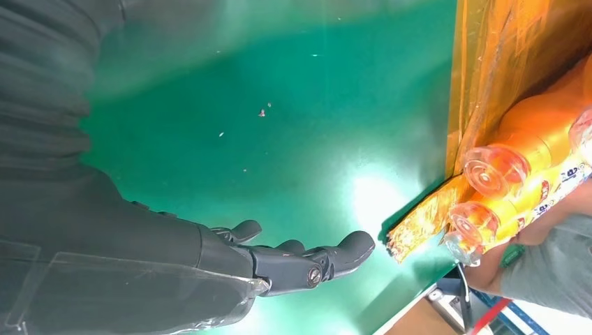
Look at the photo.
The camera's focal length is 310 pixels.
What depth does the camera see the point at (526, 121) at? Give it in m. The point at (526, 121) sits about 0.353 m away.
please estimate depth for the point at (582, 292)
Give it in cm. I'd estimate 66.7 cm.
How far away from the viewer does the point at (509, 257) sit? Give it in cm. Looks like 80.4 cm.
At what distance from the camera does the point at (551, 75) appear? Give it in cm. 38.3 cm, roughly.
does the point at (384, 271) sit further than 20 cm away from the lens yes
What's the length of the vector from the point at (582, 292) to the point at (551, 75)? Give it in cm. 56.5 cm
